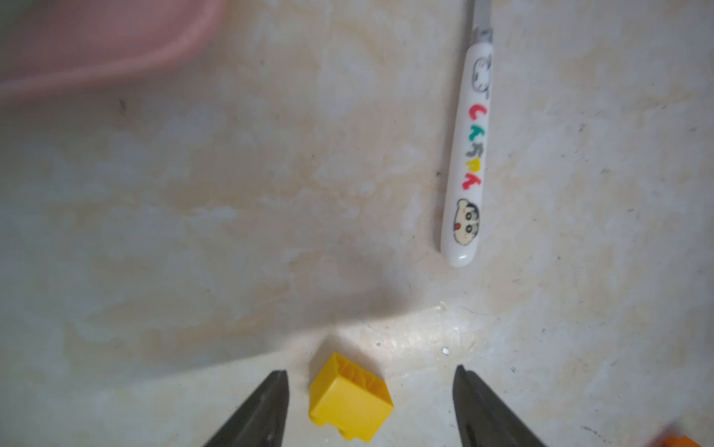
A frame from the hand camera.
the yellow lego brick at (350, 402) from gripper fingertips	1.7 centimetres
